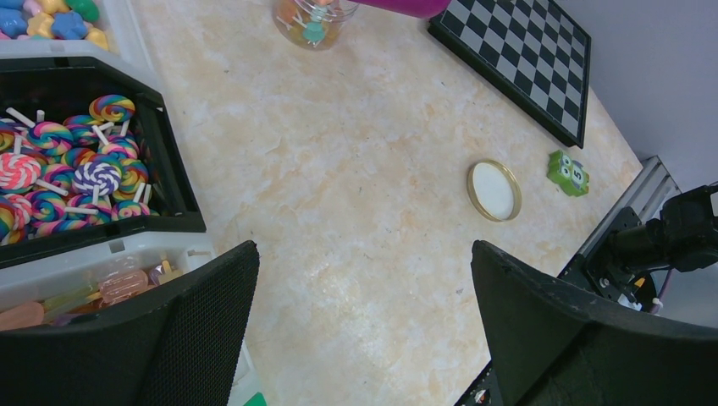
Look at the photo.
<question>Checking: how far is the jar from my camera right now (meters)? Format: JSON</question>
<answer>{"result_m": 0.388}</answer>
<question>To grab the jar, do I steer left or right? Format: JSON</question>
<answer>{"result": "left"}</answer>
